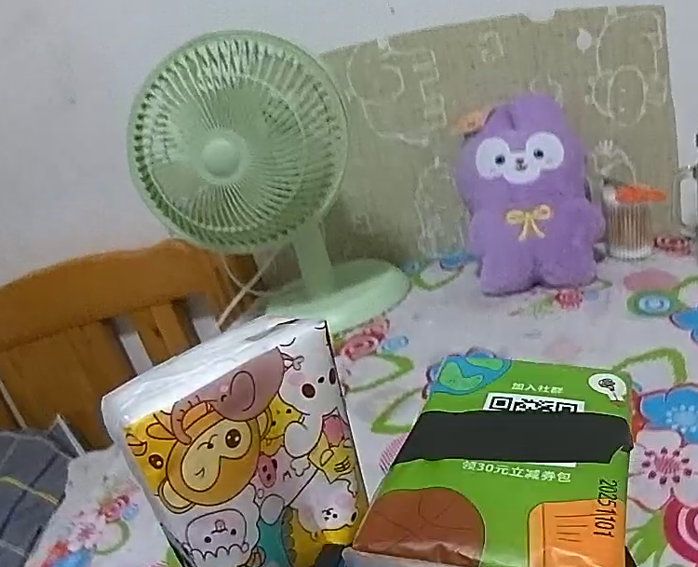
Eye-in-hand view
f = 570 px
How far back from the lens is the point at (279, 500), in inches? Round it.
Answer:
5 inches.
Order the point at (525, 334) and the point at (87, 293) by distance to the camera: which is closest?
Answer:
The point at (525, 334) is closer to the camera.
Tell me which of the point at (404, 398) and the point at (157, 348) sits nearer to the lens.
Answer:
The point at (404, 398) is the nearer one.
How far from the point at (279, 500) is the point at (87, 293), in inches? Round it.
Answer:
Best guess: 34 inches.
In this picture, how far from the camera is the point at (97, 268), in inches? Round it.
Answer:
It's 33 inches away.
What's the distance from my viewpoint to the point at (547, 31), in inches? Round it.
Answer:
23 inches from the camera.
